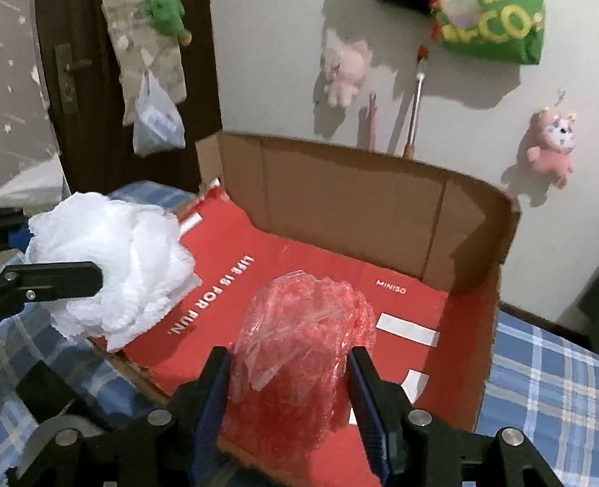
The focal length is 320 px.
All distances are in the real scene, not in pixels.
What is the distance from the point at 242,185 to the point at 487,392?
0.372 m

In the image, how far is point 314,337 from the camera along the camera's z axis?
0.335 ft

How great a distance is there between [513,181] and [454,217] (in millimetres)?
910

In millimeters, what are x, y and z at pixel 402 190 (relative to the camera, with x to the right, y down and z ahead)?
(104, -54, 312)

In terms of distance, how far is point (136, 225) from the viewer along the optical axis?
0.495 feet

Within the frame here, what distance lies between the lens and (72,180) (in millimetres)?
922

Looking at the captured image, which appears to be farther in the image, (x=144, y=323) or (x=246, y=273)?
(x=246, y=273)

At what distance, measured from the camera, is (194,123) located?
137.3 centimetres

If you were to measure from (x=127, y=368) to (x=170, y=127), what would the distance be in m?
1.040

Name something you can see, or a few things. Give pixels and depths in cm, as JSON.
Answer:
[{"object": "white pouf", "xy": [118, 264], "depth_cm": 13.9}, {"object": "red pouf", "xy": [300, 358], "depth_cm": 9.7}]

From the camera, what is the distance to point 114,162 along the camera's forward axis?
3.502 ft

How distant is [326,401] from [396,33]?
3.825 ft

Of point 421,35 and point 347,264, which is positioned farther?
point 421,35

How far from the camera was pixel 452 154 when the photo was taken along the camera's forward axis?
1.035 meters

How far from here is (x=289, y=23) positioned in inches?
42.13

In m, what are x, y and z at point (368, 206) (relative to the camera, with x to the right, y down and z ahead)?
(0.075, -0.040, 0.342)

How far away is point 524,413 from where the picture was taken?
212 mm

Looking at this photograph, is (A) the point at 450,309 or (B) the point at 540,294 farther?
(B) the point at 540,294
